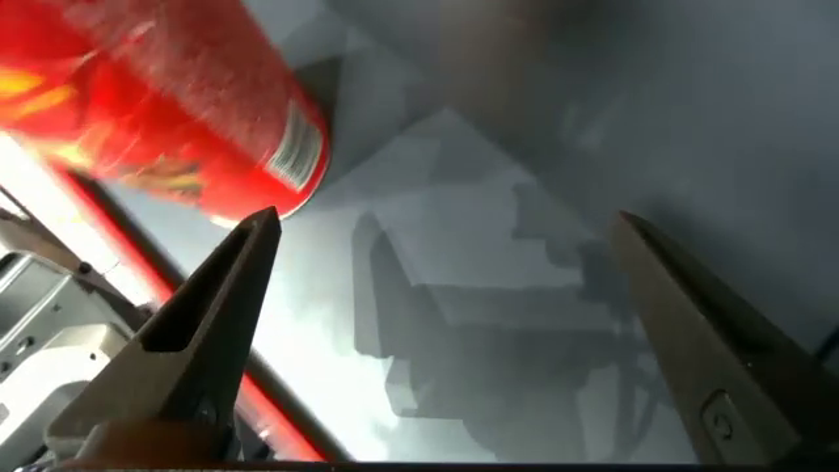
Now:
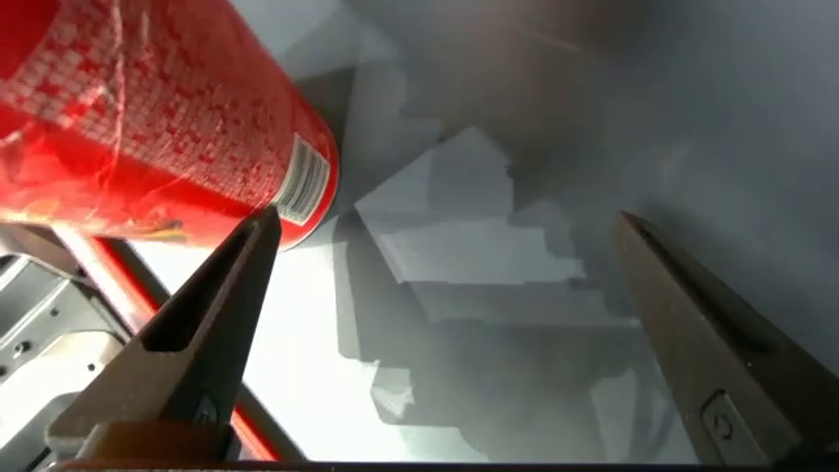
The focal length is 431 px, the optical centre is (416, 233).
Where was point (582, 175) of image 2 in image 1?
[548, 147]
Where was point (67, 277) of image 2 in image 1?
[68, 273]
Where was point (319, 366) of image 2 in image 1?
[314, 323]
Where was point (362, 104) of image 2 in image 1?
[349, 89]
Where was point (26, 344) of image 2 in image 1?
[30, 339]
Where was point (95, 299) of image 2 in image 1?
[95, 293]
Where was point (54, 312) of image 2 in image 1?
[56, 308]
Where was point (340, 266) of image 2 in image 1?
[332, 234]
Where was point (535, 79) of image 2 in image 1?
[504, 65]
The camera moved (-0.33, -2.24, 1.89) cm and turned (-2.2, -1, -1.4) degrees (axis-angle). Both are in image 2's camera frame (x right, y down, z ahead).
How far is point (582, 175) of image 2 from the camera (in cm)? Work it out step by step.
Same point in image 1: (548, 147)
Lens distortion: small
Without the rotation = (548, 147) rotated by (2.2, 1, 1.4) degrees = (560, 133)
Disparity in y = 133 - 175 = -42 px
Pixels from centre = 133 - 233 = -100 px
Depth = (focal length * move down - pixels from centre * move ahead) / disparity = (431 * (-2.24) - (-100) * 1.89) / (-42) = (-965.44 - (-189)) / (-42) = -776.44 / (-42) = 18.5 cm
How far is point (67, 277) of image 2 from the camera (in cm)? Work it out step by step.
Same point in image 1: (68, 273)
Lens distortion: small
Without the rotation = (68, 273) rotated by (2.2, 1, 1.4) degrees = (80, 248)
Disparity in y = 248 - 277 = -29 px
Pixels from centre = 248 - 233 = 15 px
Depth = (focal length * move down - pixels from centre * move ahead) / disparity = (431 * (-2.24) - 15 * 1.89) / (-29) = (-965.44 - 28.35) / (-29) = -993.79 / (-29) = 34.3 cm
